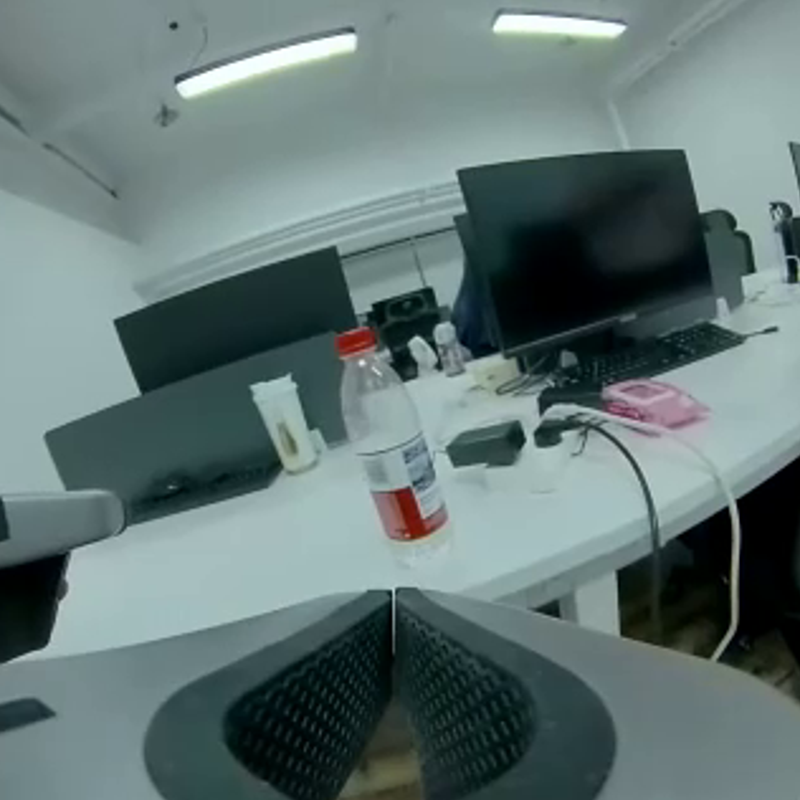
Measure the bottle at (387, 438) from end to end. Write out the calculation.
True size ≈ 19.7 cm
Edges: (348, 333), (426, 541)
Size in the image = √((426 − 348)² + (541 − 333)²) = 222 px
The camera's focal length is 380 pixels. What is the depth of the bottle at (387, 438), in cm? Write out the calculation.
Depth = focal length × true size ÷ size in the image = 380 × 19.7 ÷ 222 = 33.7 cm
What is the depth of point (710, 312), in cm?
87.0
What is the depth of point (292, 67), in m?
2.361
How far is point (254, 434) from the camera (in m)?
0.824
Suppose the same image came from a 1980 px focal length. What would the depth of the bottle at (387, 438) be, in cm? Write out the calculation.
Depth = focal length × true size ÷ size in the image = 1980 × 19.7 ÷ 222 = 175.7 cm
